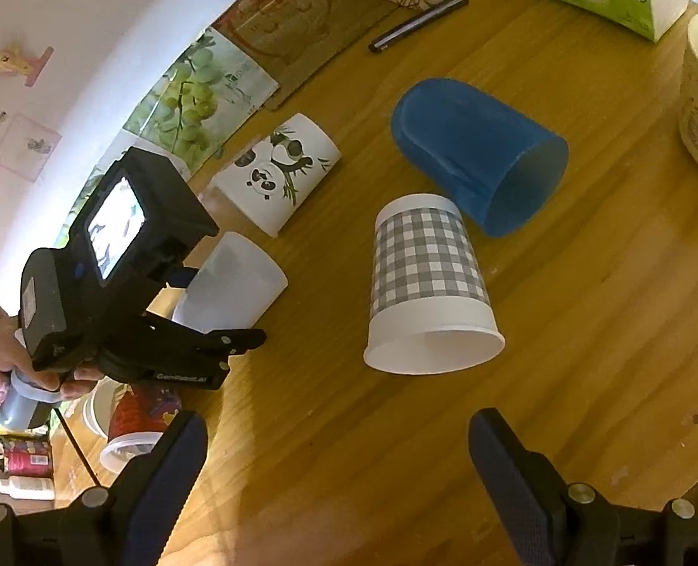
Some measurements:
The distance from the surface at (103, 260) to the surface at (321, 389) is 6.5 inches.
The distance from the surface at (248, 497) to the surface at (32, 157) is 17.4 inches.
The distance from the surface at (302, 192) to the surface at (168, 25) is 10.4 inches.
